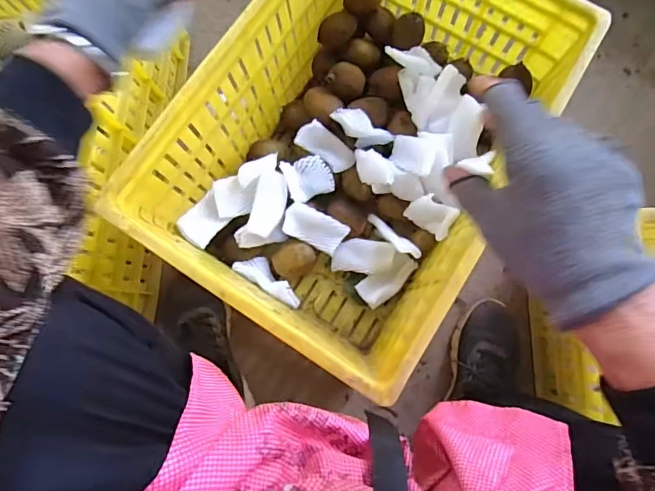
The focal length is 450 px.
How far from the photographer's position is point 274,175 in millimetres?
619

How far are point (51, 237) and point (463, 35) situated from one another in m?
0.567

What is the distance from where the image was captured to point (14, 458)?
0.270 metres

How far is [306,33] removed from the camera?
2.023 feet

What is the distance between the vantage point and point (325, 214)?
63.9 cm

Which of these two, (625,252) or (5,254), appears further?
(5,254)

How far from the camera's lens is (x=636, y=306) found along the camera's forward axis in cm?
21.7

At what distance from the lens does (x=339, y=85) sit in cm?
63.5

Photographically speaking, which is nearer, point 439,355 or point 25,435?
point 25,435

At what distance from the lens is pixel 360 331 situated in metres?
0.671

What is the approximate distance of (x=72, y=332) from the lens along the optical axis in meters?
0.294

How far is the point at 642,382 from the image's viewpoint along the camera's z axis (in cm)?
21.3

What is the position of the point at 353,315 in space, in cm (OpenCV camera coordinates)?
(3.9, 10.0, 67.4)

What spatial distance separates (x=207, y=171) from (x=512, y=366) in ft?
1.624

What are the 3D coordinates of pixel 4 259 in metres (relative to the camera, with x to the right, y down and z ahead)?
(-0.177, 0.006, 0.254)

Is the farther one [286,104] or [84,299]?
[286,104]

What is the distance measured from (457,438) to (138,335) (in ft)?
0.949

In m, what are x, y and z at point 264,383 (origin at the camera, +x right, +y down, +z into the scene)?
(-0.090, 0.195, 0.672)

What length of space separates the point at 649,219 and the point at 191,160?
50.9cm

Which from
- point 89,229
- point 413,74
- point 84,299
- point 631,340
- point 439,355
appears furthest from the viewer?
point 439,355

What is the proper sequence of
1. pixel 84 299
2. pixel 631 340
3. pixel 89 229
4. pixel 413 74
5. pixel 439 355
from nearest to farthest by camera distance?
pixel 631 340
pixel 84 299
pixel 89 229
pixel 413 74
pixel 439 355

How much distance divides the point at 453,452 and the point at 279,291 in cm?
31.9

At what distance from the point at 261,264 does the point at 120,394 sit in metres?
0.354
